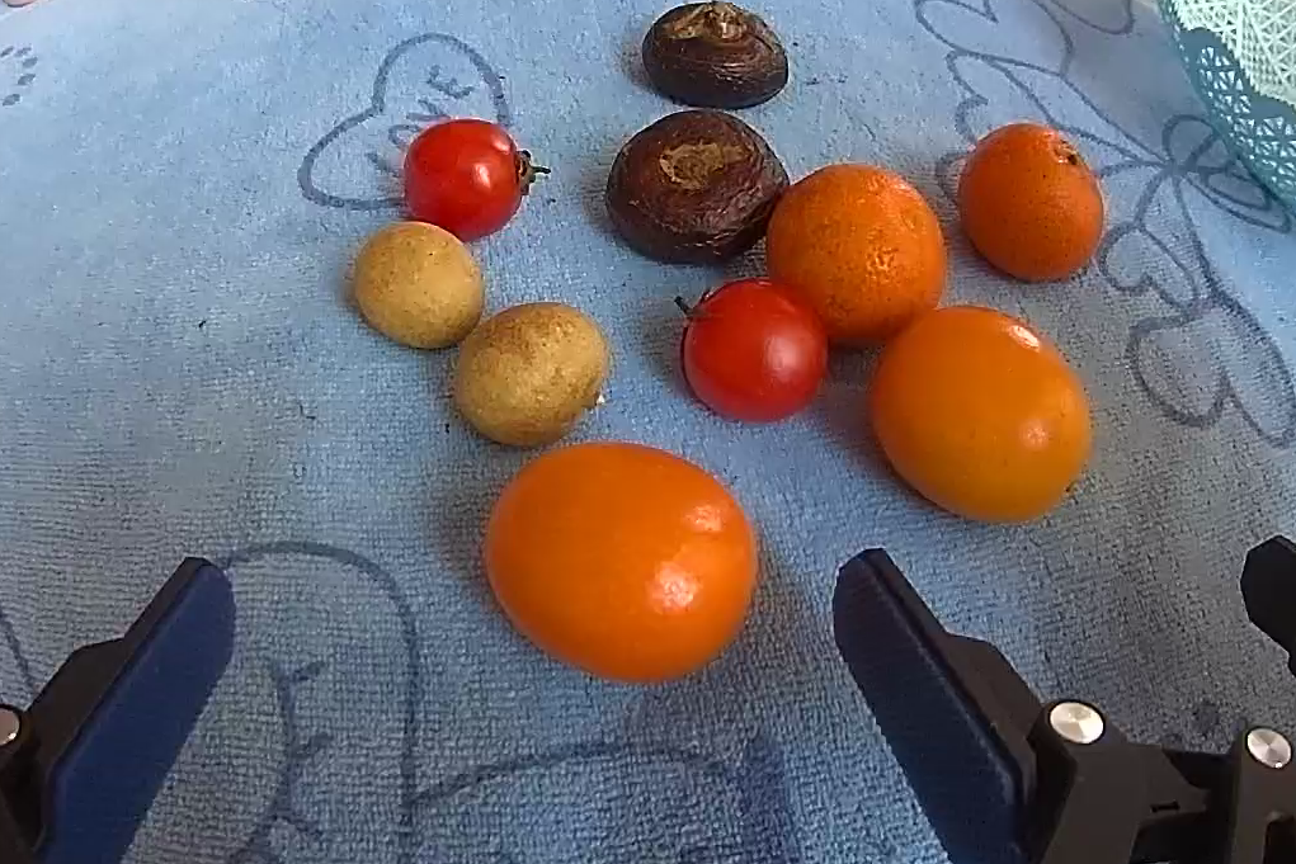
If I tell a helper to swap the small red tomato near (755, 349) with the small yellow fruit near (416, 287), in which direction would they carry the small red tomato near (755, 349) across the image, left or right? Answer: Left.
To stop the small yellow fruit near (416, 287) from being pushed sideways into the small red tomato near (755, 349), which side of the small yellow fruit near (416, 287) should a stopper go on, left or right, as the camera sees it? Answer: Right.
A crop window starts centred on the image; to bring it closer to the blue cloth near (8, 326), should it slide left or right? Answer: Left.
